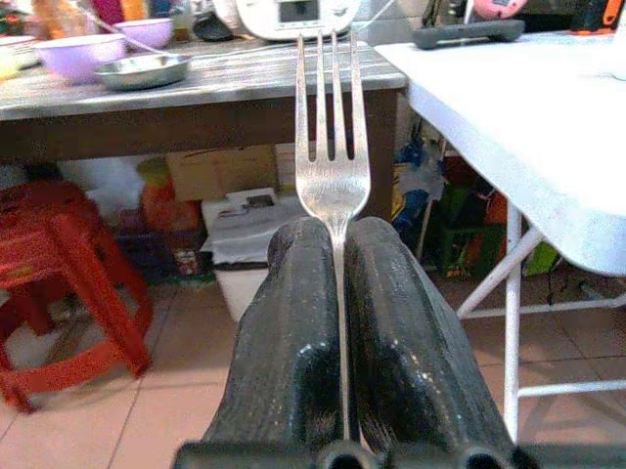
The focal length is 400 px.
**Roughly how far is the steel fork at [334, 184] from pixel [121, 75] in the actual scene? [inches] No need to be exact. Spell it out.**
Twenty-four inches

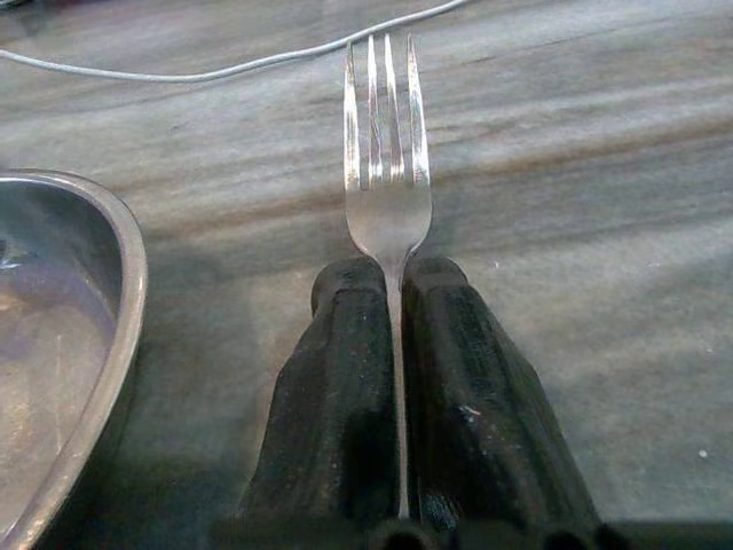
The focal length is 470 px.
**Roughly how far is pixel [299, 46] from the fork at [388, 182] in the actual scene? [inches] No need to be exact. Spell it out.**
Five inches

